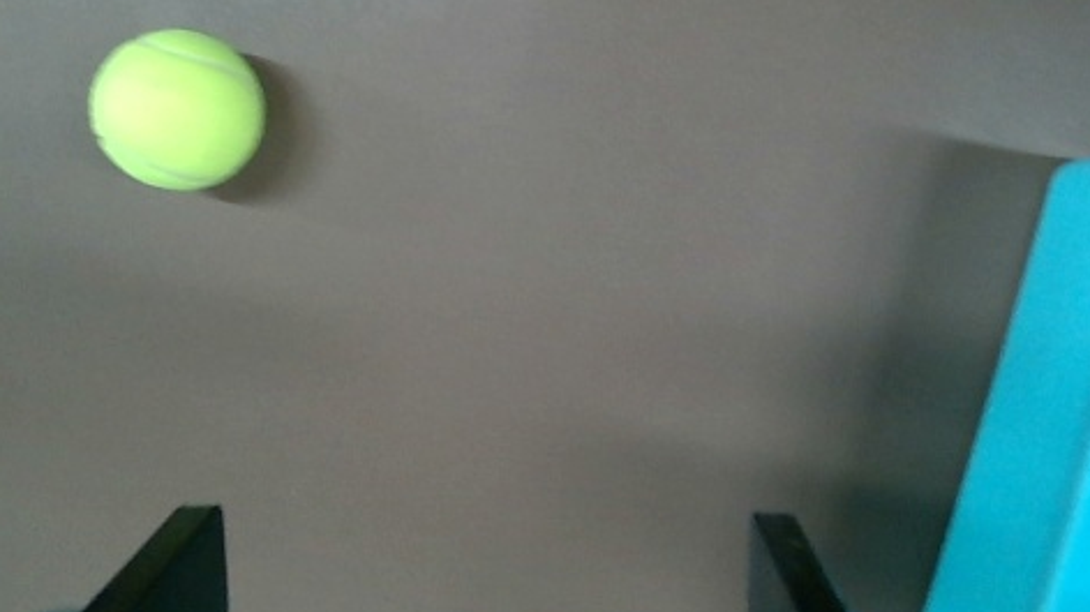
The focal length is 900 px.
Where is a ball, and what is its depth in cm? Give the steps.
Location: (176, 109)
Edge pixels: (88, 109), (266, 109)
Size in pixels = 266 - 88 = 178 px
True size ≈ 6.9 cm
Distance = focal length * true size / size in pixels = 900 * 6.9 / 178 = 34.9 cm
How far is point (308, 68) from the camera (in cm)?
40.1
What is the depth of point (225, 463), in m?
0.416
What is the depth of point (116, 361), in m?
0.415
